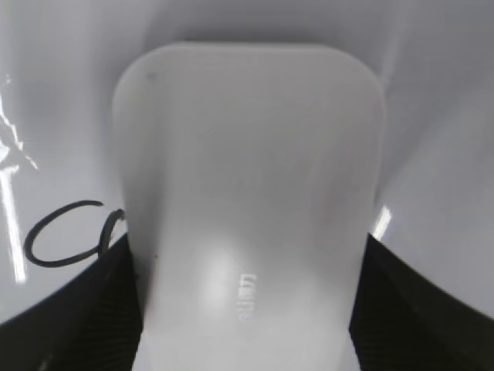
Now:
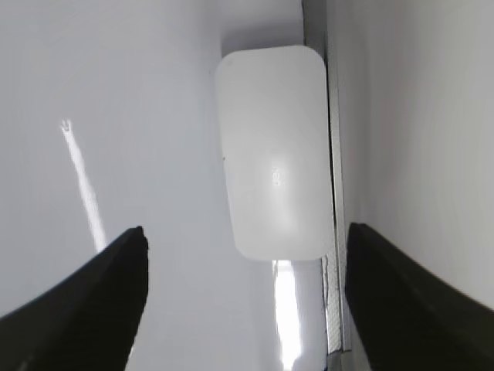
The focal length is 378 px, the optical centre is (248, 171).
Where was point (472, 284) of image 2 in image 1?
out of view
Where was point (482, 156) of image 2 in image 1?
out of view
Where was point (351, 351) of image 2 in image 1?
out of view
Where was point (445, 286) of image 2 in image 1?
on the gripper
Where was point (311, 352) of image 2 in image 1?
out of view
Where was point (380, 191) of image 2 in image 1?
out of view
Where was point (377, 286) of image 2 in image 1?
on the gripper
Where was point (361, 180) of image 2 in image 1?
out of view
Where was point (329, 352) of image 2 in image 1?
out of view
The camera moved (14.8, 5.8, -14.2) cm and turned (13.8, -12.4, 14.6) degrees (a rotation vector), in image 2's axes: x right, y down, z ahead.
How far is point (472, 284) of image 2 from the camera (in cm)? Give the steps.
Same point in image 1: out of view, so can't triangulate
Depth ≈ 28.4 cm
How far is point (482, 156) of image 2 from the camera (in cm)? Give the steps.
Same point in image 1: out of view, so can't triangulate
Depth ≈ 25.5 cm
